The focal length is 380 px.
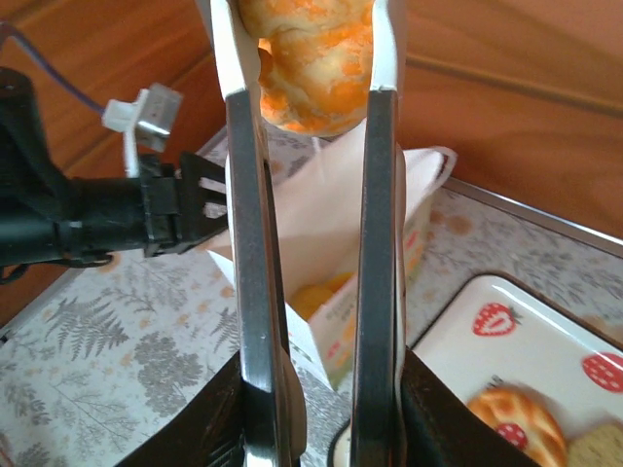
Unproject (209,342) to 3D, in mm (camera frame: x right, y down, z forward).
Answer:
(-152, 155, 556)

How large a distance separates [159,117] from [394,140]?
25.8cm

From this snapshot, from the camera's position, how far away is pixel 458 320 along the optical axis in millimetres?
520

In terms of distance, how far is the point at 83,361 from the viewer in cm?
56.6

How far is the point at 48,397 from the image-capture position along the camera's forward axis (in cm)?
54.3

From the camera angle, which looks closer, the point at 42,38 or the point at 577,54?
the point at 577,54

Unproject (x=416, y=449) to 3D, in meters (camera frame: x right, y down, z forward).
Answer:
(0.015, 0.031, 0.055)

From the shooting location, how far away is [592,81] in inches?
17.71

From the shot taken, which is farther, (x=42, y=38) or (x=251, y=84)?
(x=42, y=38)

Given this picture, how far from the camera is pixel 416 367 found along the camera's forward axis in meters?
0.076

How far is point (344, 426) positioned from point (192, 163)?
36.5cm

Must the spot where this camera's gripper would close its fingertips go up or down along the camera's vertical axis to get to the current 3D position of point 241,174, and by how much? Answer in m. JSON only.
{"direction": "up", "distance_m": 0.047}

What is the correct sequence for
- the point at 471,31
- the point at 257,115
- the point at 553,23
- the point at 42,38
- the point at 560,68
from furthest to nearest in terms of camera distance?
the point at 42,38, the point at 471,31, the point at 560,68, the point at 553,23, the point at 257,115

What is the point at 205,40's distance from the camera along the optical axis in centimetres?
75.0

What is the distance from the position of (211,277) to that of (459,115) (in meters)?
0.472

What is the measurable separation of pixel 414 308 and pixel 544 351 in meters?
0.170

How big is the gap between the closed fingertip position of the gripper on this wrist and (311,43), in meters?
0.092

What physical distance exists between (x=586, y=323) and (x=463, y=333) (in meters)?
0.160

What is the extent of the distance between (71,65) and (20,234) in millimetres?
461

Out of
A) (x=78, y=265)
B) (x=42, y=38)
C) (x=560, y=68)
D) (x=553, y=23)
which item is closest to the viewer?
(x=78, y=265)

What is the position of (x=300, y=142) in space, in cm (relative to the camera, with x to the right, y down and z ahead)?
(-2.6, -19.1, 76.5)

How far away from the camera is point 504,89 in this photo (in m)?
0.519

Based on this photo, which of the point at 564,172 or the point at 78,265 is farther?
the point at 564,172

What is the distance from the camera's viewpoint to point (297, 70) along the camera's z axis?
11.8 cm

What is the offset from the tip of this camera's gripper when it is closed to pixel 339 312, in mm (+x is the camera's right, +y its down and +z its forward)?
(20, 32, 226)

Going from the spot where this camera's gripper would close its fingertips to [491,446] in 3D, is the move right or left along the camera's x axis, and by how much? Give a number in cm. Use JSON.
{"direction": "right", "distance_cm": 2.4}

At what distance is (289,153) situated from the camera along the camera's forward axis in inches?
29.63
